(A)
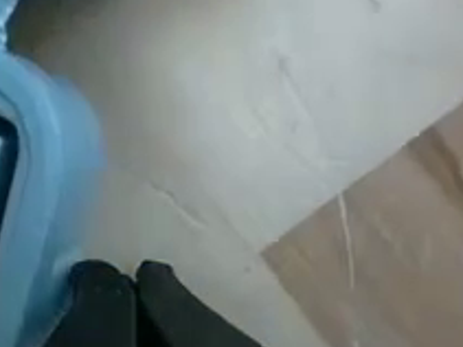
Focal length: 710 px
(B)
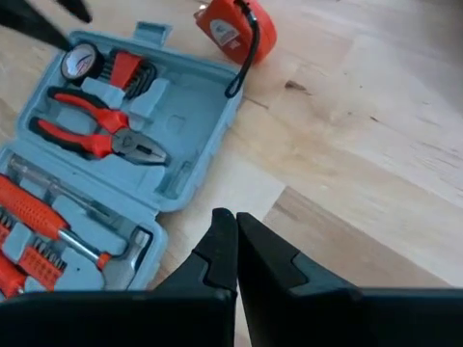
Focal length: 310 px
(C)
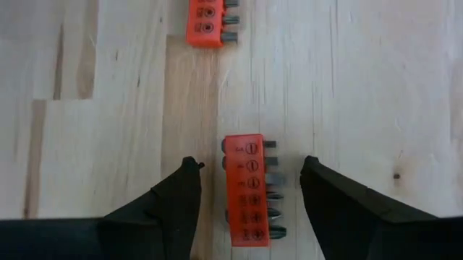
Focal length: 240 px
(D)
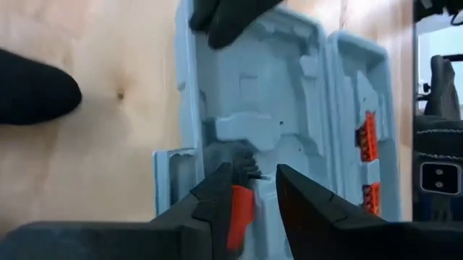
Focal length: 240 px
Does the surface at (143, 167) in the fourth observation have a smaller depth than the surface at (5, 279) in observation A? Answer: no
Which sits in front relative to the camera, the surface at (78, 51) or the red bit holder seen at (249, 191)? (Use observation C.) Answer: the red bit holder seen at (249, 191)
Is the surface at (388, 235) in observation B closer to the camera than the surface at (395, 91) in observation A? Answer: no
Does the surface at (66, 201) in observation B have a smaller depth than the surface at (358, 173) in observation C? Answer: no
